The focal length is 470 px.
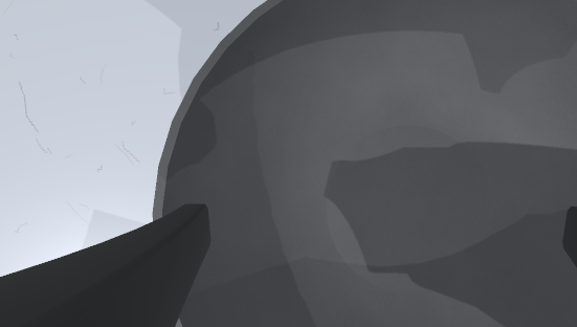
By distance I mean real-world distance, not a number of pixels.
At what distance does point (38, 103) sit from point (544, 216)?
21.5 cm

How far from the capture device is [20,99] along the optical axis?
0.217 meters

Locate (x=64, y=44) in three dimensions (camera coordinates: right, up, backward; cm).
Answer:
(-9.8, 5.3, -21.6)

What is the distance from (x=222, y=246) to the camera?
0.171 metres

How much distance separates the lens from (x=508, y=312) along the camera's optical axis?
170 millimetres

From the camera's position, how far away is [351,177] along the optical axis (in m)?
0.188

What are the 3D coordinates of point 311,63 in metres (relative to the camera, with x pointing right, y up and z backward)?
(0.009, 0.038, -0.175)

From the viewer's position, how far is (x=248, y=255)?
17.7cm

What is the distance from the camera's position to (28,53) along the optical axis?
0.714 feet

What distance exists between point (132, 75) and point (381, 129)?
11.0 centimetres

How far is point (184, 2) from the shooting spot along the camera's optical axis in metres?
0.208

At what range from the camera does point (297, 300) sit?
0.181 m
